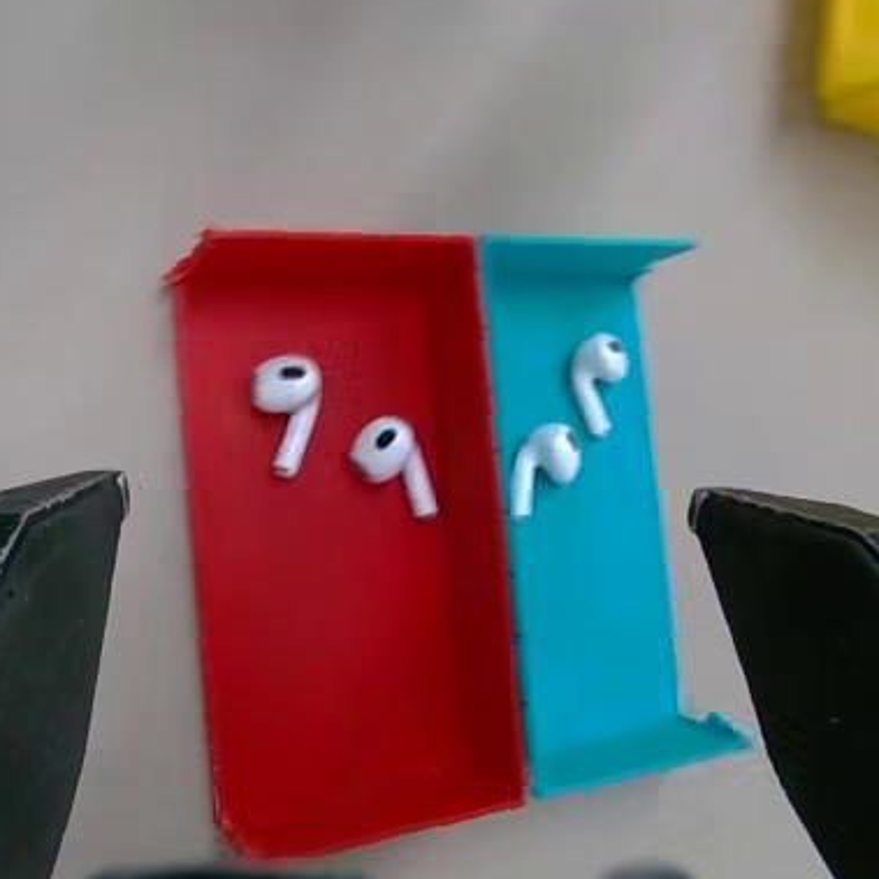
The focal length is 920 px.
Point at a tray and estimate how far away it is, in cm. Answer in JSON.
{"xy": [358, 673], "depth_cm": 24.8}
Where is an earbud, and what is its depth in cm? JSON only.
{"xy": [286, 381], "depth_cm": 23.6}
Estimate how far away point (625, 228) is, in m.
0.295
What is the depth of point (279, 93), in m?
0.259
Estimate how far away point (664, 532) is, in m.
0.287
